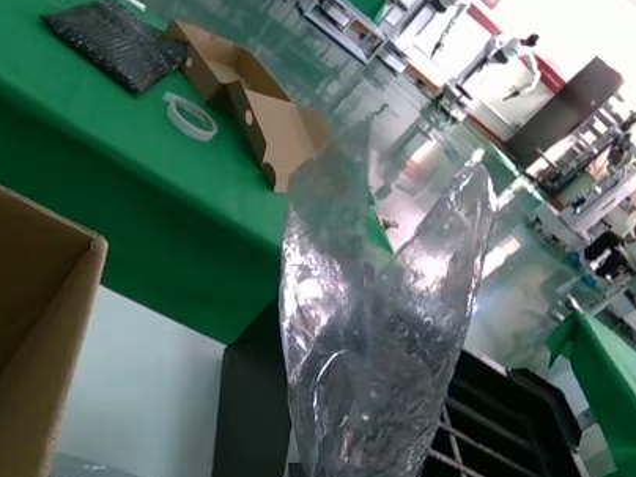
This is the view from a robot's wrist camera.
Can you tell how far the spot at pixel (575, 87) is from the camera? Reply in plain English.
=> The z-distance from the camera to the spot at pixel (575, 87) is 7.14 m.
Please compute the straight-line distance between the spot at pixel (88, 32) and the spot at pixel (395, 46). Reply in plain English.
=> Straight-line distance, the spot at pixel (88, 32) to the spot at pixel (395, 46): 6.34 m.
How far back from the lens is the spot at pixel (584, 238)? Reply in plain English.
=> In camera coordinates, the spot at pixel (584, 238) has a depth of 6.74 m.
